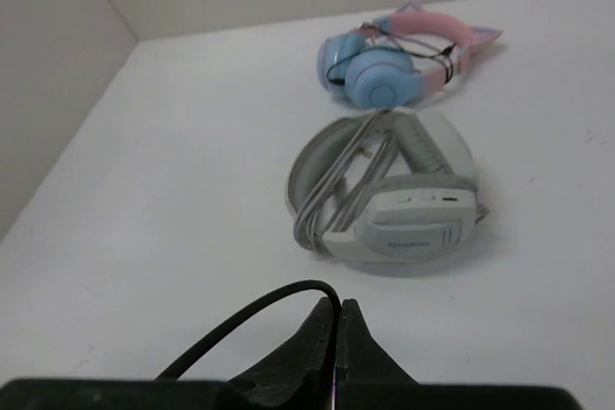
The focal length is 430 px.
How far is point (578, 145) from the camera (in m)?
0.460
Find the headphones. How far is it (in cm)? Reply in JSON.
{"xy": [374, 76], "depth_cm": 49.8}
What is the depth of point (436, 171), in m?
0.392
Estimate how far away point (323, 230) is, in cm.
48.3
